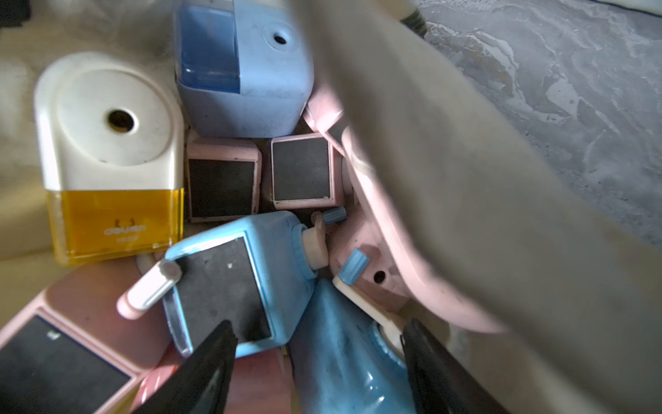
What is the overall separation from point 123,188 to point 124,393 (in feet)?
0.285

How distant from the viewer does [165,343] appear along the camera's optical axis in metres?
0.119

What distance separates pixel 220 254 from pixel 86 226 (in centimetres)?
6.3

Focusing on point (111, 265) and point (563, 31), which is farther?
point (563, 31)

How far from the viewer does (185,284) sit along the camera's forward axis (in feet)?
0.370

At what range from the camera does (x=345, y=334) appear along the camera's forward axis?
128 millimetres

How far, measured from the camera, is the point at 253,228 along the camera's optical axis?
0.111 m

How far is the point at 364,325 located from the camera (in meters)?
0.136

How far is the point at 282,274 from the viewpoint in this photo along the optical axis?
0.120 metres

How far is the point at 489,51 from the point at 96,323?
1.171ft

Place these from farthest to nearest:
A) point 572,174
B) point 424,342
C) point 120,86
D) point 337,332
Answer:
1. point 572,174
2. point 337,332
3. point 120,86
4. point 424,342

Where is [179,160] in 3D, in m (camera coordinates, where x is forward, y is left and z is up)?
(0.125, 0.077, 0.022)

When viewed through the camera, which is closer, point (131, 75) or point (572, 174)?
point (131, 75)

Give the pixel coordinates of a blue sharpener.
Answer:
(340, 358)

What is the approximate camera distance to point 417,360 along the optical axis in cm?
8.4

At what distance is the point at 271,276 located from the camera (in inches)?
4.36

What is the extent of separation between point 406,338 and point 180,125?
0.143 metres

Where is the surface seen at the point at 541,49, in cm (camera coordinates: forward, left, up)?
(21.9, -20.8, 13.6)
